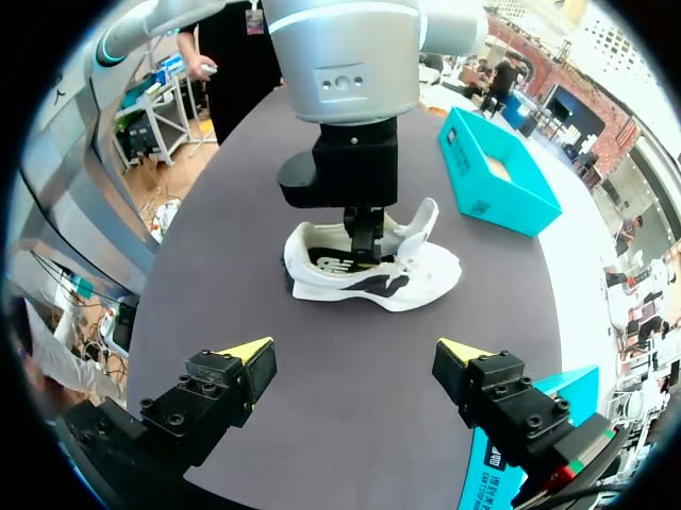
<question>Is the surface at (394, 192) or the surface at (238, 296) the nearer one? Tell me briefly.</question>
<answer>The surface at (394, 192) sits closer.</answer>
<question>Is the surface at (308, 265) or the surface at (277, 227) the nearer one? Tell me briefly.</question>
<answer>The surface at (308, 265) sits closer.</answer>
<question>Is the surface at (344, 381) or the surface at (428, 340) the nearer one? Tell me briefly.</question>
<answer>The surface at (344, 381) sits closer.</answer>
